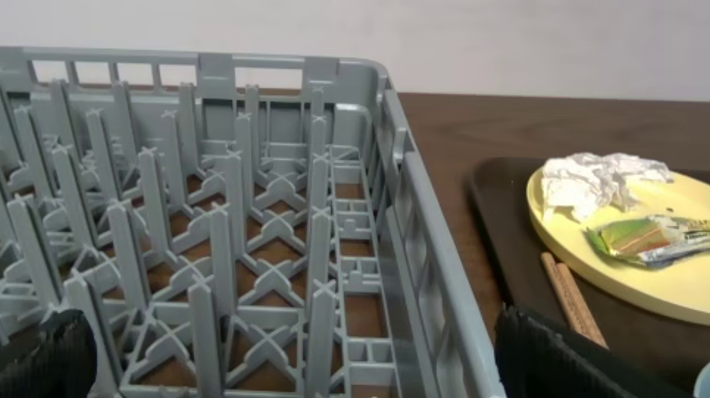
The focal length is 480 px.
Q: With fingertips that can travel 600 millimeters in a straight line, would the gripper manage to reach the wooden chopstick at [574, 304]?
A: yep
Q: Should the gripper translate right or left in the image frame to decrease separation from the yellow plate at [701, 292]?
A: right
